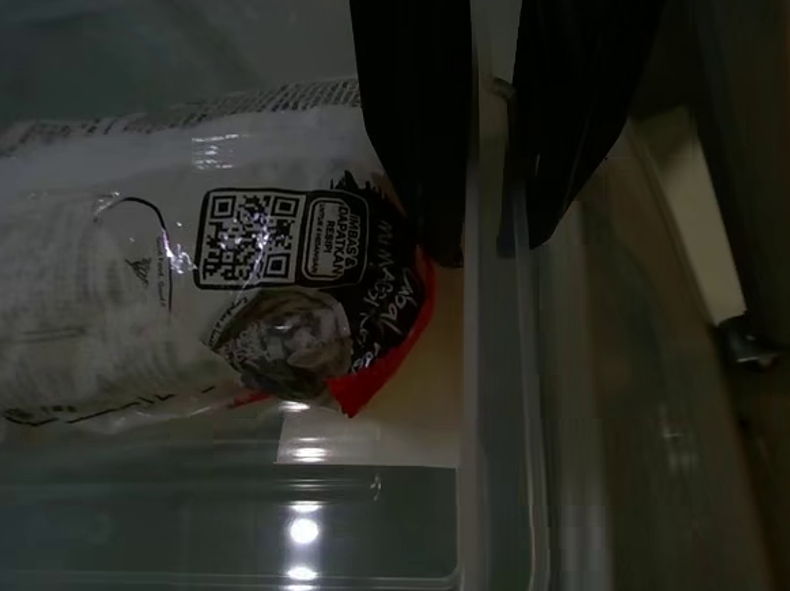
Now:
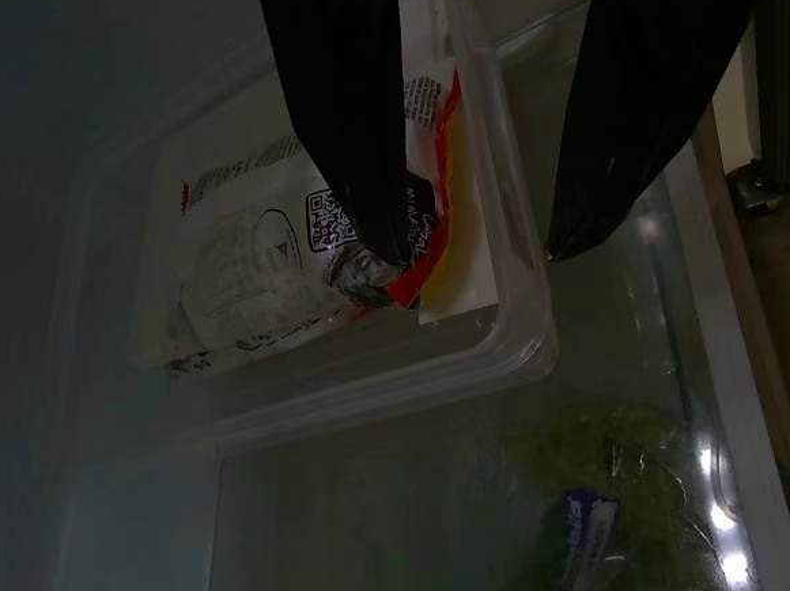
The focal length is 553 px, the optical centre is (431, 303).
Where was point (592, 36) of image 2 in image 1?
on the gripper
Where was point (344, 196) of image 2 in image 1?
on the gripper
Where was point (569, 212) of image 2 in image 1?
on the gripper
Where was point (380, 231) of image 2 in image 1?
on the gripper
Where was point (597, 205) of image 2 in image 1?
on the gripper
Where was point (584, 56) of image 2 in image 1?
on the gripper
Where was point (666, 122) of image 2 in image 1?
on the gripper
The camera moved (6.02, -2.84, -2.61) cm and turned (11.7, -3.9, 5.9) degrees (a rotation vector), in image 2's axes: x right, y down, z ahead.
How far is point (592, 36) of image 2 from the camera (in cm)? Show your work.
In image 1: it moves with the camera, so can't triangulate
Depth by eye ≈ 7.5 cm
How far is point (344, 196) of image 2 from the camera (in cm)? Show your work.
In image 1: it moves with the camera, so can't triangulate
Depth by eye ≈ 8.7 cm
